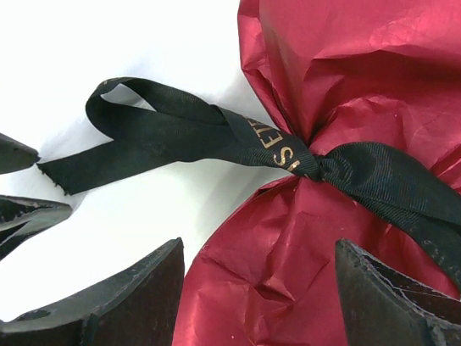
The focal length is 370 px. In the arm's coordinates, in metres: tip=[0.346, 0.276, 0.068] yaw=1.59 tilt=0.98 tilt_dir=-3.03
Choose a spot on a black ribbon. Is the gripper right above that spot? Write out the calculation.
Black ribbon: pixel (192, 131)
Where the gripper would land: (266, 244)
Offset right in the picture ≈ -0.043 m
Offset up in the picture ≈ 0.061 m
Picture right, in the arm's axes = (cos(yaw), sin(yaw)) = (cos(1.59), sin(1.59)) = (-0.019, 1.000)
Picture up, in the arm's axes = (-sin(yaw), cos(yaw)) = (-1.000, -0.019)
Move = offset right * picture right + offset up * picture up = -0.043 * (-0.019, 1.000) + 0.061 * (-1.000, -0.019) = (-0.060, -0.044) m
Goal = tip + move = (0.346, 0.276) + (-0.060, -0.044) = (0.286, 0.232) m
Length of the move = sqrt((-0.060)^2 + (-0.044)^2) = 0.074 m
Lined up (within 0.02 m)? 0.074 >= 0.02, so no
